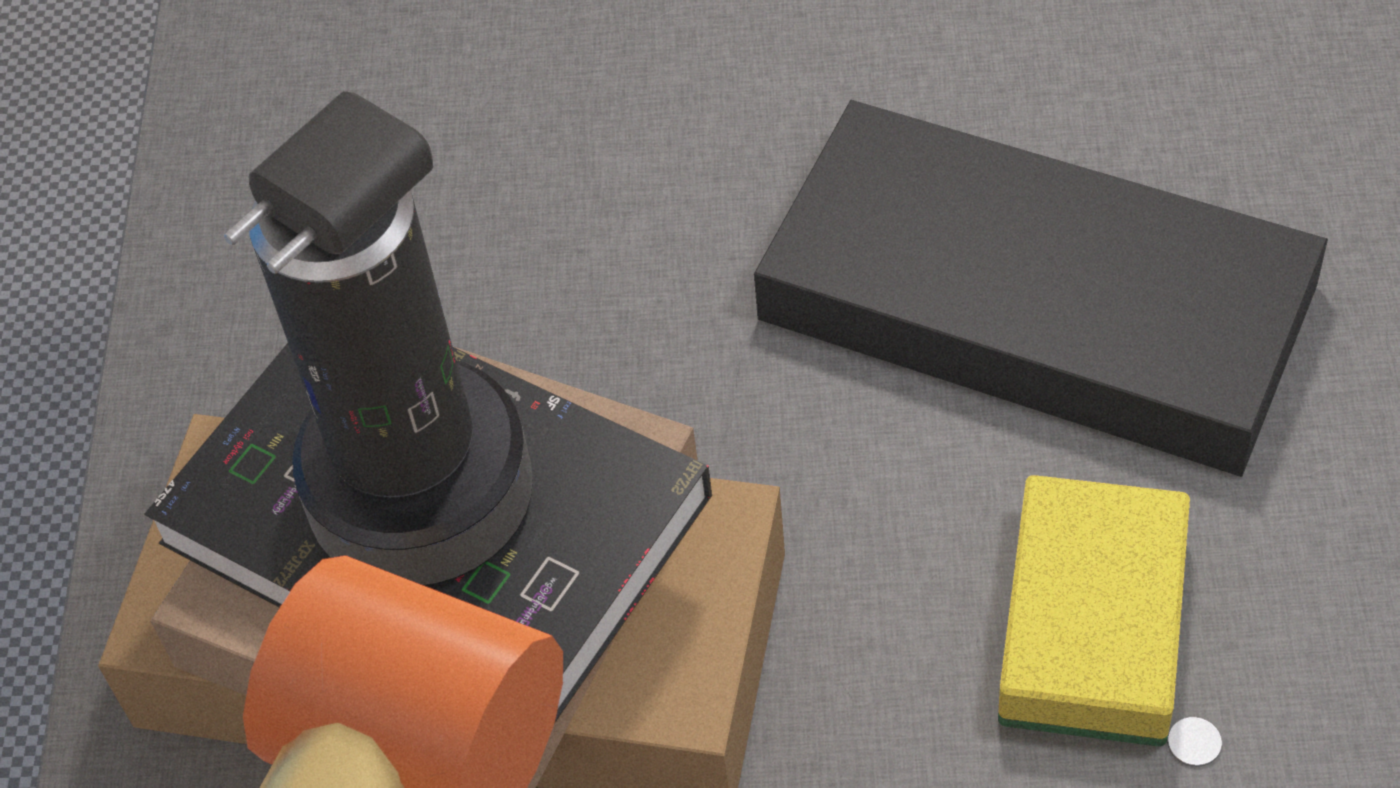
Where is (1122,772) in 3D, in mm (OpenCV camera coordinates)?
(166, 148, 926)

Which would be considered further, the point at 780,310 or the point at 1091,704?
the point at 780,310

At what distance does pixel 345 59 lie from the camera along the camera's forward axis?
46.36 inches

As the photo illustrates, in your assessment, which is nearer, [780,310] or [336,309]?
[336,309]

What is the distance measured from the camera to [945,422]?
1027mm

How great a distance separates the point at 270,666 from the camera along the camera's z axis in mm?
556

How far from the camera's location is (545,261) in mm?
1094

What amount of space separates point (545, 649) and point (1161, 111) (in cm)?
64.0

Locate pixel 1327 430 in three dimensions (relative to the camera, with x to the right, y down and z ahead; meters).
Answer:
(0.269, 0.016, 1.010)

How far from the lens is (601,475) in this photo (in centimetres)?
88.7

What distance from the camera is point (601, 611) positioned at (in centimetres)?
85.3

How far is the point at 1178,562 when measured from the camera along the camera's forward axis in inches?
37.16

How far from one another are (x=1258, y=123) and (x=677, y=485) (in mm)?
390

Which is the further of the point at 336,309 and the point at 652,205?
the point at 652,205

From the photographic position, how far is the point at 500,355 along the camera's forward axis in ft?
3.494

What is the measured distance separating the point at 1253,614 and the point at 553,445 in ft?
0.975

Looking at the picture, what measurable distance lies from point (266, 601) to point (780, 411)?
0.256m
